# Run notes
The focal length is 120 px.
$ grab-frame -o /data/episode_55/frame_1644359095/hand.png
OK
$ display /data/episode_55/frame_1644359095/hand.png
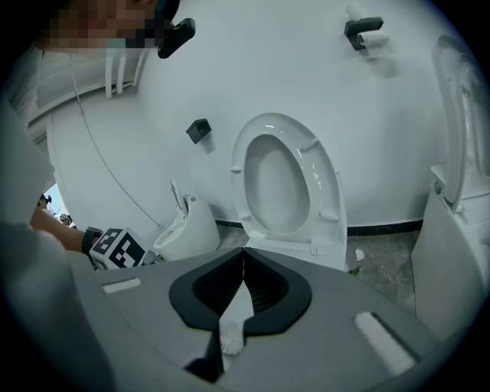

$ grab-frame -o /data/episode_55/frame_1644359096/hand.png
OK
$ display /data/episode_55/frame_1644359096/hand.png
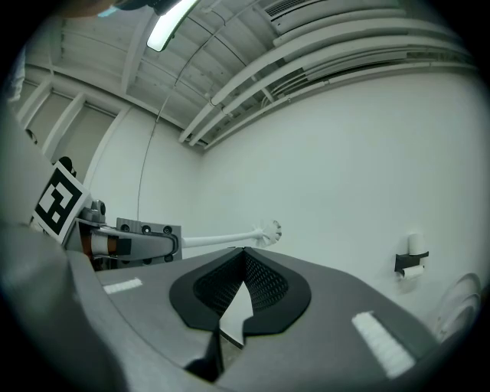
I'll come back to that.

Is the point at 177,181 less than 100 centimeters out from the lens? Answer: nope
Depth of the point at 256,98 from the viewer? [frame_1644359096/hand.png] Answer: 132.5 centimeters
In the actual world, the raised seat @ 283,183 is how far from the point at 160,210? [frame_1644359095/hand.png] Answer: 179.2 centimeters
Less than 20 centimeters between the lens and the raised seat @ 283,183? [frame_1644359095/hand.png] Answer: nope
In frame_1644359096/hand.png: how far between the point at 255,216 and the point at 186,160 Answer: 156.9 centimeters
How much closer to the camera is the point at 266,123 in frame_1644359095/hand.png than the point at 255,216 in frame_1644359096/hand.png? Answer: 64.0 centimeters
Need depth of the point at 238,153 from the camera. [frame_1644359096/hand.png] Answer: 130.7 centimeters
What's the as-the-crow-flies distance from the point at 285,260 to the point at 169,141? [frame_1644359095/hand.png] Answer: 153.0 centimeters
